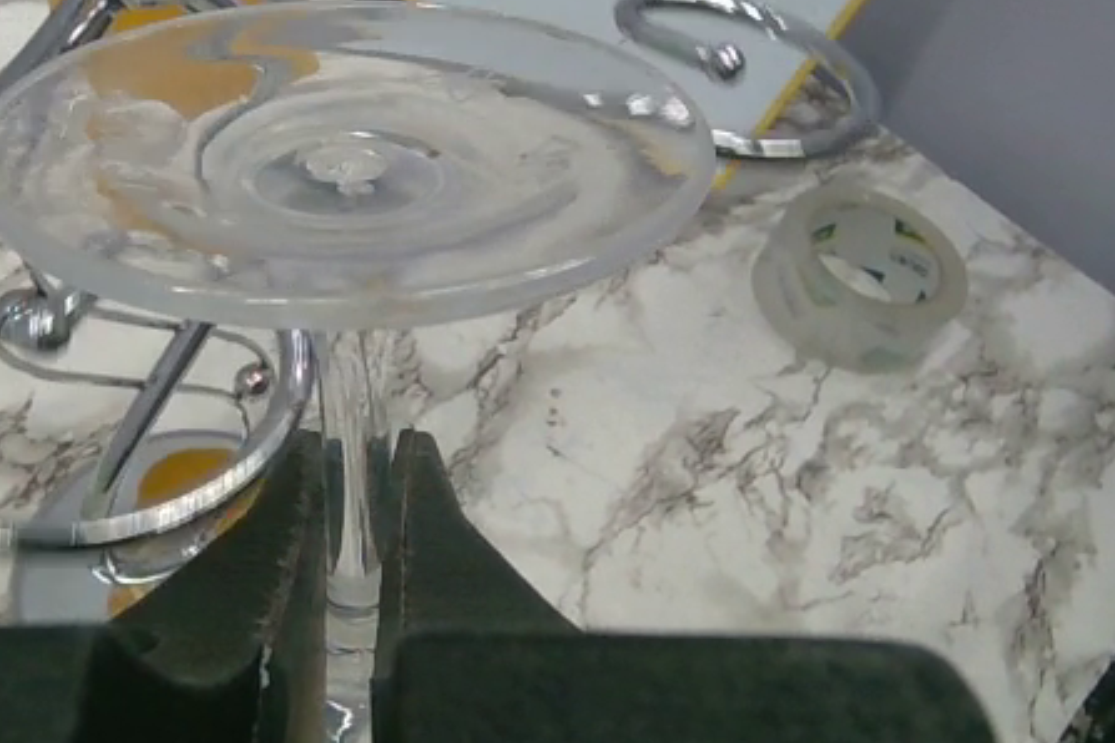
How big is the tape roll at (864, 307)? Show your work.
Physical size ≈ 10.4 cm
Opposite edges: (773, 230), (940, 330)
Size in pixels = √((940 − 773)² + (330 − 230)²) = 195 px
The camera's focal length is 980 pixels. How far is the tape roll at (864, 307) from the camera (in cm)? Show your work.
Distance from the camera = focal length × physical size ÷ size in pixels = 980 × 10.4 ÷ 195 = 52.3 cm
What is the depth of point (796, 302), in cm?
55.5
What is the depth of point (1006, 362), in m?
0.58
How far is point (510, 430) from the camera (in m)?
0.50
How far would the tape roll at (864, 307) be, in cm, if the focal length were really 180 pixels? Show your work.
Distance from the camera = focal length × physical size ÷ size in pixels = 180 × 10.4 ÷ 195 = 9.6 cm
